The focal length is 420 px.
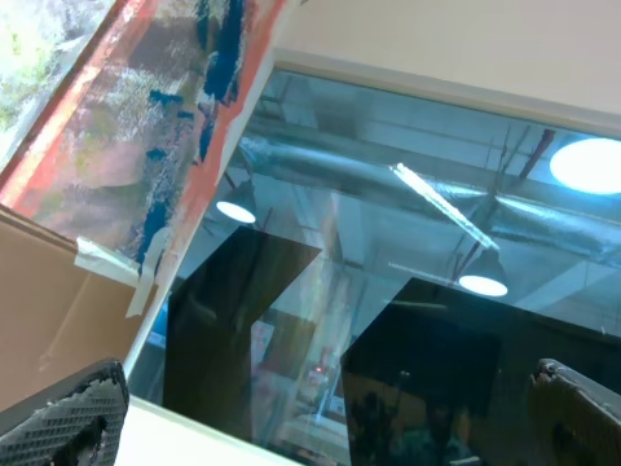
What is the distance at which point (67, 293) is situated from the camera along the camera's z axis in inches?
26.75

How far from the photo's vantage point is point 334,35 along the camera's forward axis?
3.668ft

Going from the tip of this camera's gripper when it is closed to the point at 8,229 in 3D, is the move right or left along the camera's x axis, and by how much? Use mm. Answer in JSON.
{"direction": "left", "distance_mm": 395}

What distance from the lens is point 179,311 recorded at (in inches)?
37.44

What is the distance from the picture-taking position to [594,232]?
0.91m

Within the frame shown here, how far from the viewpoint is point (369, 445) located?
0.80 meters

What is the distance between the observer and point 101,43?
0.62 m

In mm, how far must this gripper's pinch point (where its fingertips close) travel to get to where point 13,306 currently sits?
648

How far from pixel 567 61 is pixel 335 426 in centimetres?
98.8

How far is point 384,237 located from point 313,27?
61.4 cm

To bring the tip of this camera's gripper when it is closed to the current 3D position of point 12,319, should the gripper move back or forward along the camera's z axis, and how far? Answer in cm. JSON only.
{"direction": "forward", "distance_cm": 49.8}

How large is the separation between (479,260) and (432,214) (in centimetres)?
14.7

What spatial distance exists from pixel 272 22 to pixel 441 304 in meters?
0.82

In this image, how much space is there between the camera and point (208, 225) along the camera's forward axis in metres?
1.01

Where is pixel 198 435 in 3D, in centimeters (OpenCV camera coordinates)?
(-22.0, 39.9, 83.0)

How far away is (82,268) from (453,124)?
0.88m

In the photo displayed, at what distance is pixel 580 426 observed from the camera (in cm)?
7.6

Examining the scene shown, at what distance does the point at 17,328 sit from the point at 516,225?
3.142ft

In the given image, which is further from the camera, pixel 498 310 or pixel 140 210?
pixel 498 310

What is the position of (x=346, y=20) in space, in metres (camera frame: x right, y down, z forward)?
(0.096, -0.570, 1.119)

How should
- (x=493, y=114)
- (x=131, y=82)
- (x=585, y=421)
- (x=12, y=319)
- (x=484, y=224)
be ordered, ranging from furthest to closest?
(x=493, y=114) → (x=484, y=224) → (x=131, y=82) → (x=12, y=319) → (x=585, y=421)

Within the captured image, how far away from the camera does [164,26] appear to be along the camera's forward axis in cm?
73.3

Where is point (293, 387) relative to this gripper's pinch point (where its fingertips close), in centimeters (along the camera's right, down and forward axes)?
(-3.7, 28.4, 76.7)

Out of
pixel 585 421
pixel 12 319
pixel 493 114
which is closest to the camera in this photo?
pixel 585 421

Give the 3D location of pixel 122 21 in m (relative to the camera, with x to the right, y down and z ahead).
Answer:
(-0.287, -0.323, 0.646)

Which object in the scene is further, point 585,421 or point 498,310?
point 498,310
